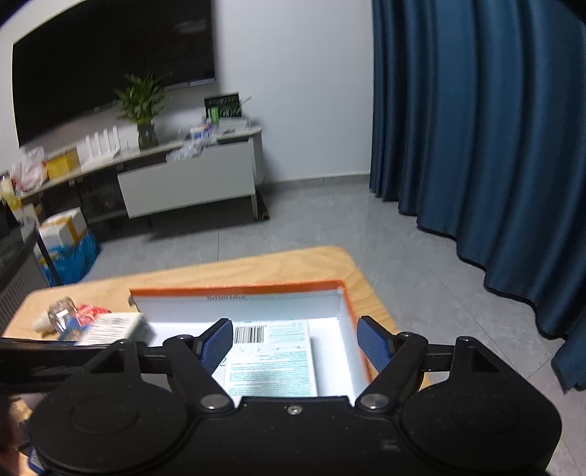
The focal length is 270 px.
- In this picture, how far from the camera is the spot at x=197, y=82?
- 113.4 cm, roughly.
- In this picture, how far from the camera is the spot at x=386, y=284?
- 90.1 cm, roughly.
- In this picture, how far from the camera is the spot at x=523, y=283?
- 70.3 cm, roughly.
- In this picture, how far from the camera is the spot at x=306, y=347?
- 20.6 cm, roughly.
